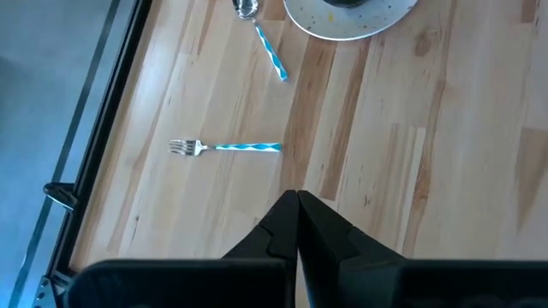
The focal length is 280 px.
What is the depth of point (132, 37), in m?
0.51
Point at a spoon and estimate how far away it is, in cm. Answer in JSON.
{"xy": [260, 38], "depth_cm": 43.2}
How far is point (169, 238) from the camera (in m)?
0.42
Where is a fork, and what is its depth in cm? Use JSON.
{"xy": [228, 147], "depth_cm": 41.1}
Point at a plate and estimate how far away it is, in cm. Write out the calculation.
Pixel: (343, 25)
Opposite edges: (292, 20), (398, 20)
Size in the image = 398 − 292 = 106 px
Physical size ≈ 14.9 cm
Depth = focal length × physical size ÷ size in the image = 280 × 14.9 ÷ 106 = 39.4 cm
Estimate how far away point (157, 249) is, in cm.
42.3
